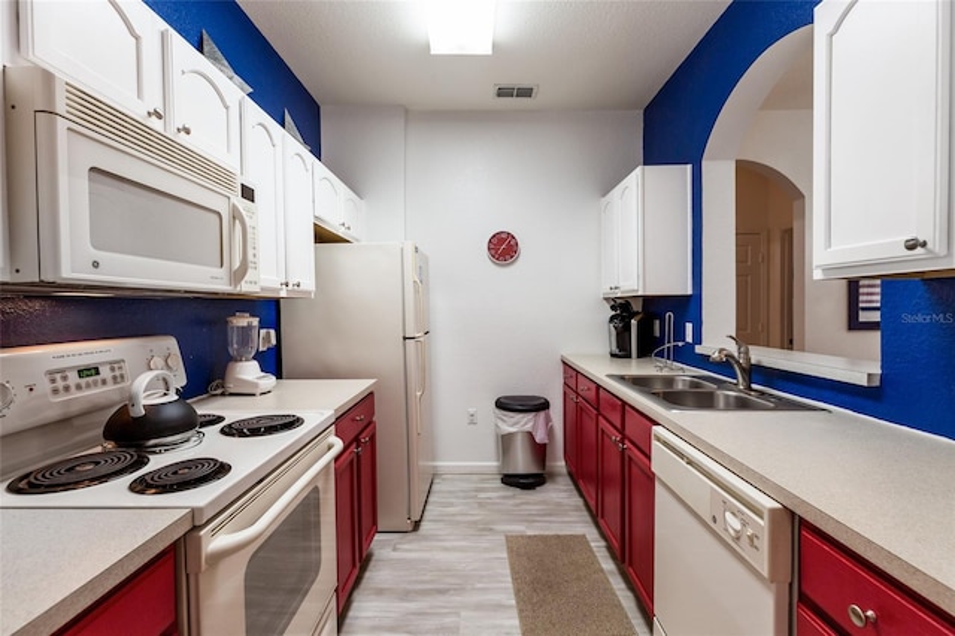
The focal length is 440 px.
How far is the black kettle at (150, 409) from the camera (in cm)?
113.7
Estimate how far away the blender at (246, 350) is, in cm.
194.7
